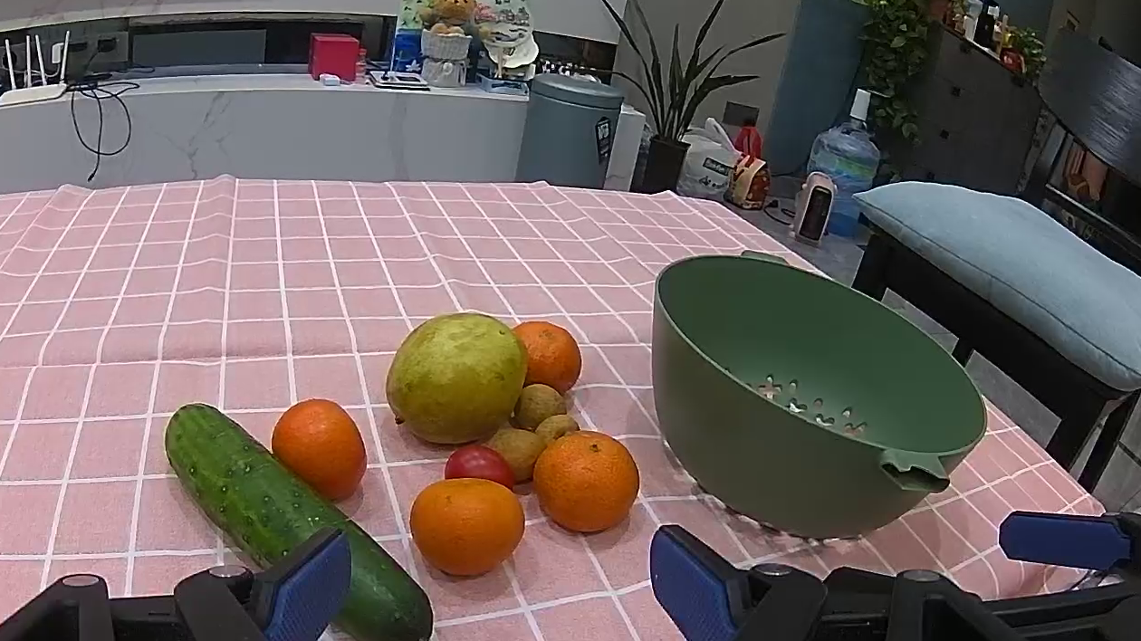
Q: If the camera faces along -z, as in OpenGL, which would have the smaller z coordinate, the green colander or the cucumber?
A: the green colander
Q: Sliding the green colander straight sideways in the image until it meets the cucumber, which direction would it travel: left or right?
A: left
Q: Once the photo is flipped left to right, which side of the frame holds the blue cushion located at 1011,229, right or left?
A: left
Q: Scanning the image from left to right, is the green colander passed before the cucumber?
A: no
Q: If we cropped this photo down to only its left half, would the part of the blue cushion located at 1011,229 still be in it?
A: no
